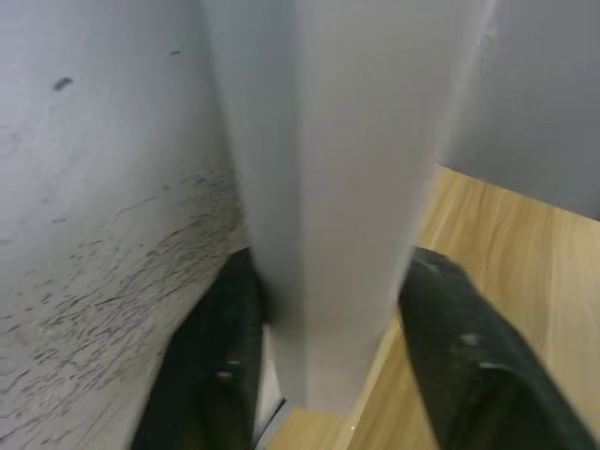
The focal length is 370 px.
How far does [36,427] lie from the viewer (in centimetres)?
8.2

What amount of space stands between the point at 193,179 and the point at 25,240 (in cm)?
3.4

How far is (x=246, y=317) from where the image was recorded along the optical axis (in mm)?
64

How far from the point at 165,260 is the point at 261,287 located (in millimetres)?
30

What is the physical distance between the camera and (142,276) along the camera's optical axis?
8.8cm

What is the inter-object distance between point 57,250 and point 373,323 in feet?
0.21

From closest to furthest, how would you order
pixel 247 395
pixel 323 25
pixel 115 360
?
pixel 323 25 < pixel 247 395 < pixel 115 360

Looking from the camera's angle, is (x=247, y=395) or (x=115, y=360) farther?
(x=115, y=360)

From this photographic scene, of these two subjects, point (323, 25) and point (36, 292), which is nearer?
point (323, 25)

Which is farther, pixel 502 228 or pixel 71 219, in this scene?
pixel 502 228

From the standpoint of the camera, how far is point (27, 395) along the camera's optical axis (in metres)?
0.08

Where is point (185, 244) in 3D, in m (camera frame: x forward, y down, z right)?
(0.094, 0.005, -0.029)

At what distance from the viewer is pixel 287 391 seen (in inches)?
4.52

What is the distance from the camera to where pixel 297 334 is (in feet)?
0.27

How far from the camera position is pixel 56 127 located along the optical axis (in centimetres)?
5.8

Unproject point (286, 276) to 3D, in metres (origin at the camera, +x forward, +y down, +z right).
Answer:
(0.070, 0.010, -0.003)

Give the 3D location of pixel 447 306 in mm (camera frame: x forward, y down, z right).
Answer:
(65, 14, 26)

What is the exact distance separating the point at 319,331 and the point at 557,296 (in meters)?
0.43

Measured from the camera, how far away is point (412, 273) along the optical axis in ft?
0.24

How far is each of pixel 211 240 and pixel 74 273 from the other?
1.45 inches

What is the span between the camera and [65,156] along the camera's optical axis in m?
0.06

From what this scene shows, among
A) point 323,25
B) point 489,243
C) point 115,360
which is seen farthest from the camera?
point 489,243
